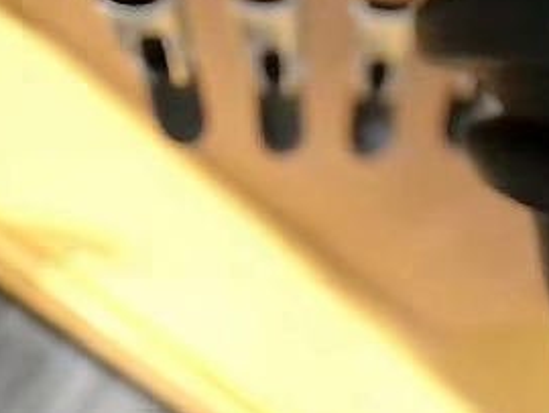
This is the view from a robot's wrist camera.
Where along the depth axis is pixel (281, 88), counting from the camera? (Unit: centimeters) 16.5 centimeters
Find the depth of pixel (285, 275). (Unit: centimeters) 48.3 centimeters
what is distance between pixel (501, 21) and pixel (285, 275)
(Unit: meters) 0.428 meters
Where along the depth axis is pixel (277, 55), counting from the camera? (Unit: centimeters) 15.5 centimeters
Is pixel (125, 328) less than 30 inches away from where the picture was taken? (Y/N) Y
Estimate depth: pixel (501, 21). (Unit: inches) 2.4 inches
